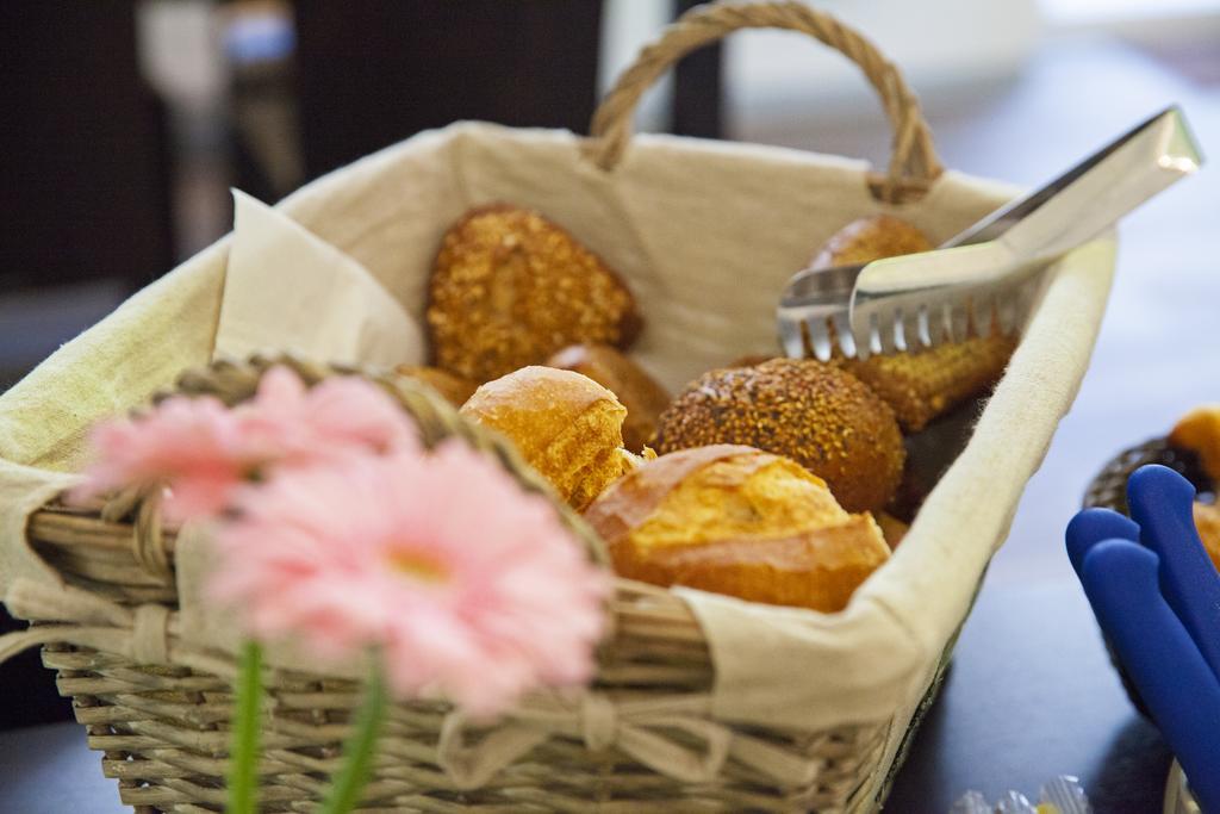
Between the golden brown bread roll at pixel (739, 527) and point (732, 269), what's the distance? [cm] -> 37.4
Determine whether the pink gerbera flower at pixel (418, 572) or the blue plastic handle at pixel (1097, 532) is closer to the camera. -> pink gerbera flower
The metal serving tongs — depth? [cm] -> 87.2
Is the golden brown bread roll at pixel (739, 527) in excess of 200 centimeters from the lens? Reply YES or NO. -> NO
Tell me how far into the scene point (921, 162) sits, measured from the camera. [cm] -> 98.5
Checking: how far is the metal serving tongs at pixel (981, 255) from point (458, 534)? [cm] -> 45.1
